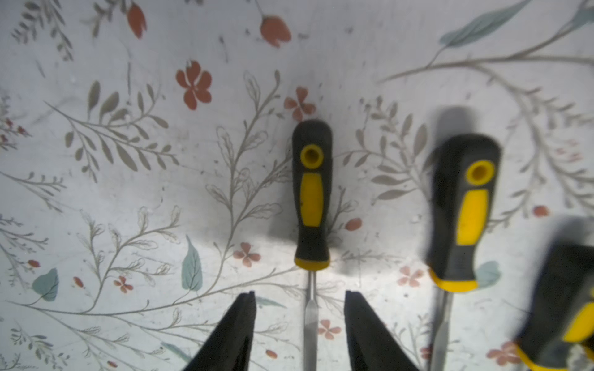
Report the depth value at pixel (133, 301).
12.9 centimetres, roughly.
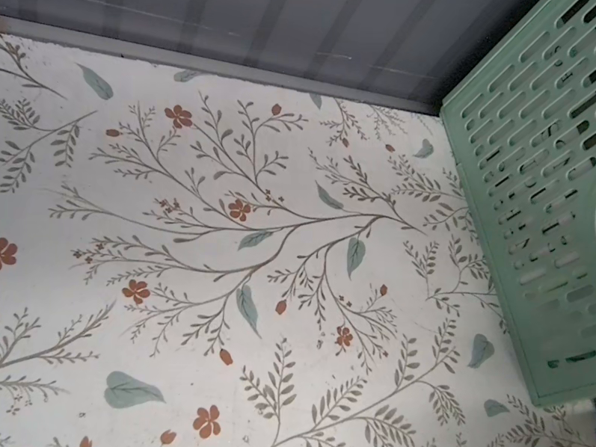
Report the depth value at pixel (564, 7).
37.2 centimetres, roughly.
